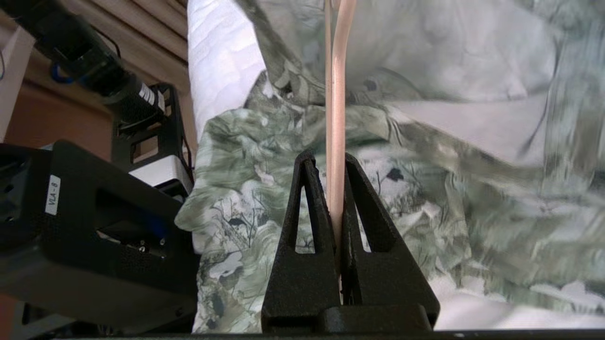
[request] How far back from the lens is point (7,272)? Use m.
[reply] 0.253 m.
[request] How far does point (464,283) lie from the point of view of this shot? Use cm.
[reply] I'd say 26.1 cm.
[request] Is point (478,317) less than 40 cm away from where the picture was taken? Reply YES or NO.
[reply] YES.
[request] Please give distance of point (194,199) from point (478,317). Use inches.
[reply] My estimate is 13.8 in.
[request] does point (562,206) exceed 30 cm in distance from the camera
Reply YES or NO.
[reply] NO.
